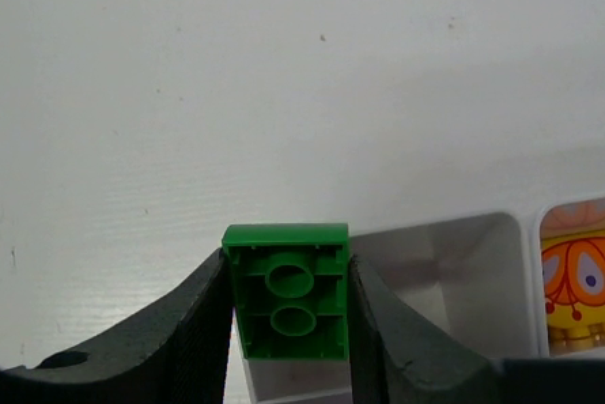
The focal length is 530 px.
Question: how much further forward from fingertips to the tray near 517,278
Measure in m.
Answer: About 0.011 m

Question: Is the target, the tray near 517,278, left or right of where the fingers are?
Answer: Right

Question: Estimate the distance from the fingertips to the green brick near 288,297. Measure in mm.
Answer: About 10 mm

